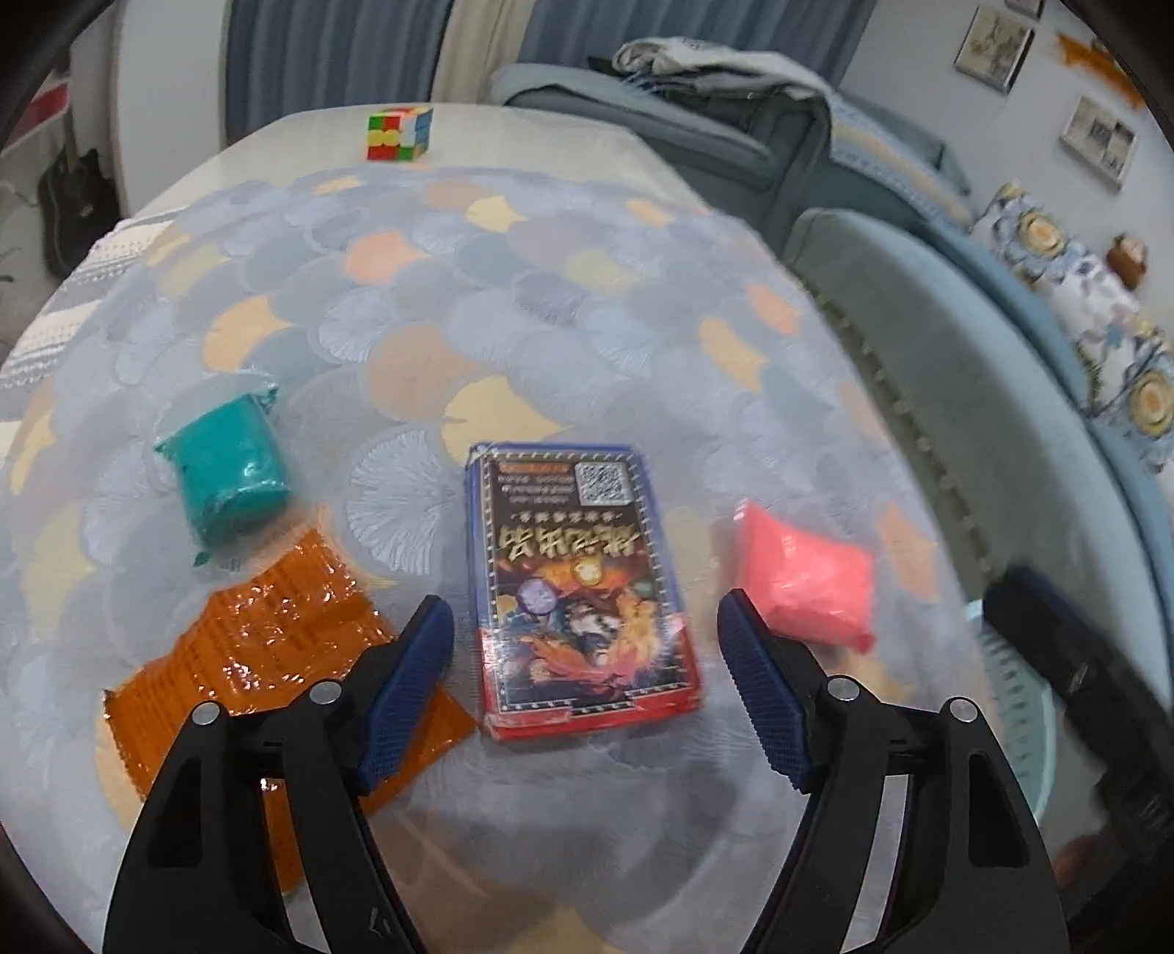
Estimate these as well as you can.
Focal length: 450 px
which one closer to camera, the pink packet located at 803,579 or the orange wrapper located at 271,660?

The orange wrapper

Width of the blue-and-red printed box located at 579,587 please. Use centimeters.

About 5.5 centimeters

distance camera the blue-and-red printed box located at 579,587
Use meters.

About 0.122 meters

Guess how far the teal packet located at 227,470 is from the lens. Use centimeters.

About 10.5 centimeters

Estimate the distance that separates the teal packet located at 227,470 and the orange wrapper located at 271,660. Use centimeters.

About 5.8 centimeters

